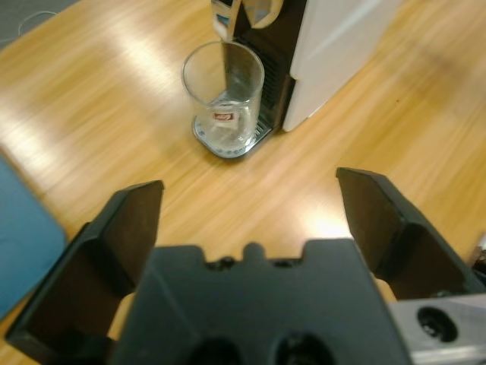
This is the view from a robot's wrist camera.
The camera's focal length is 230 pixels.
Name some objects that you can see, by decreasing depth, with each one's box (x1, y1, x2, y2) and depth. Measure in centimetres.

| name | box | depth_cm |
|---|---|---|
| clear drinking glass | [182, 42, 264, 157] | 27.2 |
| white coffee machine | [212, 0, 400, 144] | 17.5 |

